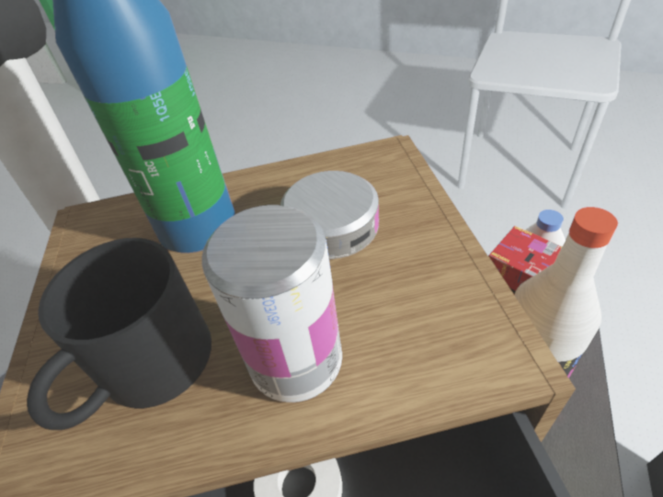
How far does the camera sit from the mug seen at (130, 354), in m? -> Approximately 0.262 meters
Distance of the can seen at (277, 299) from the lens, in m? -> Approximately 0.217 meters
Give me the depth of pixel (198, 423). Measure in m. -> Approximately 0.297 meters
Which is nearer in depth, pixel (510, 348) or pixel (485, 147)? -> Pixel (510, 348)
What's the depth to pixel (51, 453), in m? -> Approximately 0.291 meters
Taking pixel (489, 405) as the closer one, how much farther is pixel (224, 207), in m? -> Approximately 0.114 meters
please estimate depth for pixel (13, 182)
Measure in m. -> Approximately 2.157 meters
